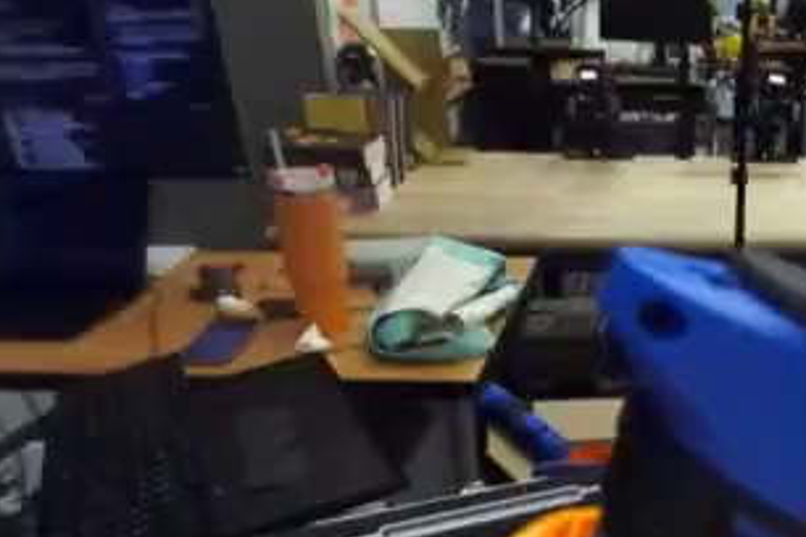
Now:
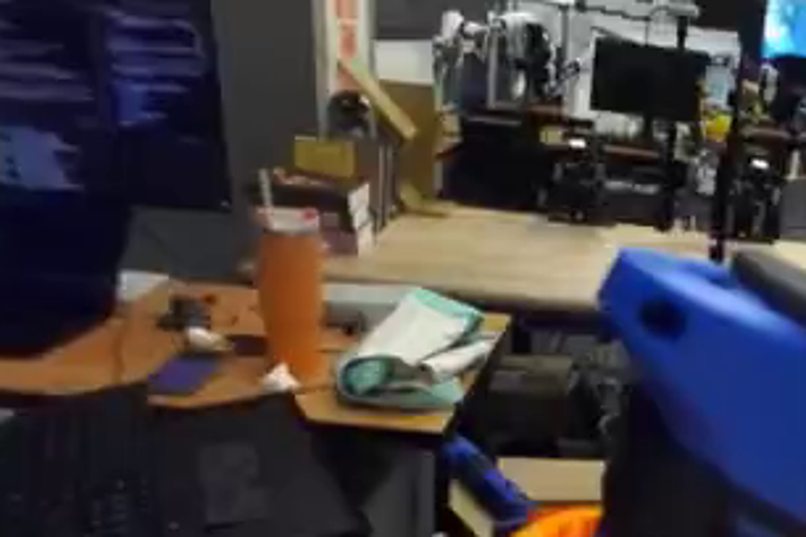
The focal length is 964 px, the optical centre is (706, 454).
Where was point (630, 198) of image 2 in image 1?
[648, 128]
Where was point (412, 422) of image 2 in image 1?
[444, 373]
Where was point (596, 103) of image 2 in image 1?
[606, 33]
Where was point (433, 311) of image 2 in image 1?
[456, 261]
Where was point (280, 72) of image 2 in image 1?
[284, 29]
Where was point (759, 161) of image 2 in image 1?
[777, 77]
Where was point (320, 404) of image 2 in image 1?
[352, 362]
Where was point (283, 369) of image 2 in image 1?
[314, 331]
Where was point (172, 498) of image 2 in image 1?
[213, 466]
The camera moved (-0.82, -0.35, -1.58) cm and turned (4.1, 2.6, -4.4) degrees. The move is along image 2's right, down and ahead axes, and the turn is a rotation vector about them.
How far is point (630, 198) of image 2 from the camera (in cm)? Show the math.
Same point in image 1: (648, 128)
Lens distortion: small
With the camera's turn undone = (648, 128) rotated by (-4.1, -2.6, 4.4) degrees = (628, 197)
Parallax in x = 628 - 630 = -2 px, too small to triangulate
Estimated depth ≈ 400.0 cm
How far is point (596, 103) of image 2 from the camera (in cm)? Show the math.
Same point in image 1: (606, 33)
Lens distortion: small
With the camera's turn undone = (606, 33) rotated by (-4.1, -2.6, 4.4) degrees = (594, 103)
Parallax in x = 594 - 596 = -2 px, too small to triangulate
Estimated depth ≈ 463.3 cm
